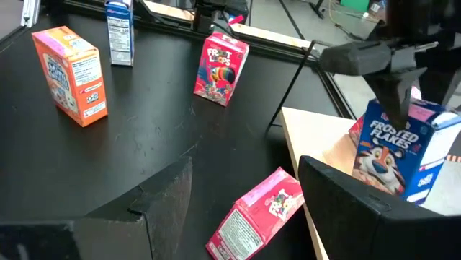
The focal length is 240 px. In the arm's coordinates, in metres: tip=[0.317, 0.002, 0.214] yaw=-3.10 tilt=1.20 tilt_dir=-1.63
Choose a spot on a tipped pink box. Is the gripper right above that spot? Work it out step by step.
Tipped pink box: pixel (257, 214)
Spot straight below the gripper: below the picture
Offset right in the picture: about 0.037 m
Offset up in the picture: about 0.030 m
Picture right, in the arm's axes = (cos(yaw), sin(yaw)) = (cos(-3.10), sin(-3.10)) = (-0.999, -0.042)
Picture up, in the arm's axes = (-sin(yaw), cos(yaw)) = (0.042, -0.999)
Move = offset right * picture right + offset up * picture up = 0.037 * (-0.999, -0.042) + 0.030 * (0.042, -0.999) = (-0.036, -0.032) m
New position = tip + move = (0.317, 0.002) + (-0.036, -0.032) = (0.281, -0.030) m
Distance to move = sqrt((-0.036)^2 + (-0.032)^2) = 0.048 m
Lined up (within 0.02 m)? 0.048 >= 0.02, so no
